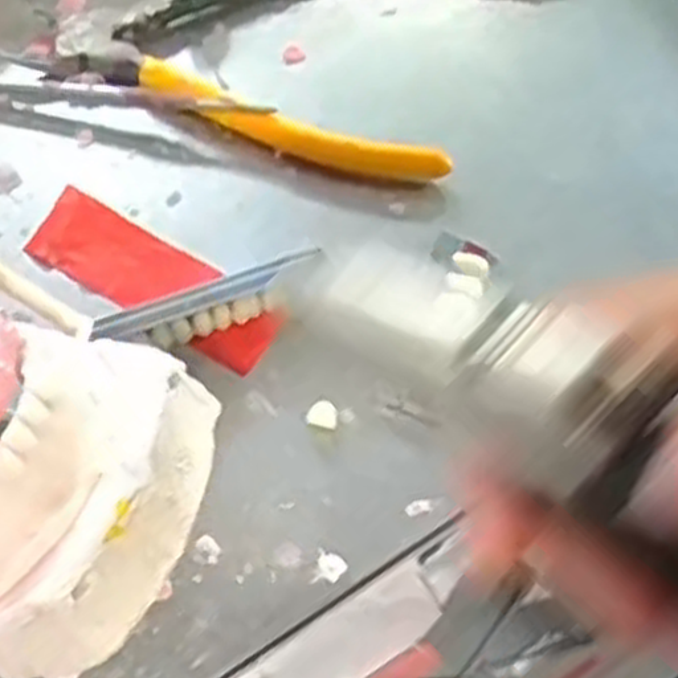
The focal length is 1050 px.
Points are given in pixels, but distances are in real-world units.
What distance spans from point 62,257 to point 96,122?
0.186 ft

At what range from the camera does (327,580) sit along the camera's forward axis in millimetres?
283

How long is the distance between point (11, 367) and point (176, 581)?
104mm

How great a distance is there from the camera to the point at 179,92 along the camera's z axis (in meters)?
0.351

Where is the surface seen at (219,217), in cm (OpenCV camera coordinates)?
(-3.8, -3.8, 33.8)

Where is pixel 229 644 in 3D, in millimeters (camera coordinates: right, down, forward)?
(-29, 81, 274)

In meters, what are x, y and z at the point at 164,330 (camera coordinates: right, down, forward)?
(-0.051, -0.003, 0.309)

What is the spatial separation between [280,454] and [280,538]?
26 mm

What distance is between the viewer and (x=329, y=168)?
1.149 feet

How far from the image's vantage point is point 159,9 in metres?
0.371

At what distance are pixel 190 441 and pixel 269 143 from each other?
6.32 inches

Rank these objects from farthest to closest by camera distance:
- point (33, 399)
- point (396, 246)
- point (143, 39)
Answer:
point (143, 39) → point (396, 246) → point (33, 399)

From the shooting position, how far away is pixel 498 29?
39.0 cm

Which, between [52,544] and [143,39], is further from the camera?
[143,39]

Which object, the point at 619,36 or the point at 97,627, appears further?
the point at 619,36

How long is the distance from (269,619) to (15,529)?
100mm

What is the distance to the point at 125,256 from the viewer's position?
0.327 metres

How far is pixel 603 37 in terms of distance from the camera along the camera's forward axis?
15.40 inches

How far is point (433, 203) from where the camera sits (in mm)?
349

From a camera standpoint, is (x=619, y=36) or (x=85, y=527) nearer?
(x=85, y=527)

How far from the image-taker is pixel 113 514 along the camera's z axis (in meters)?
0.197

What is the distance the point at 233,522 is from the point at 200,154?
0.128 m

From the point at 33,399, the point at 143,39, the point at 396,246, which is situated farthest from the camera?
the point at 143,39
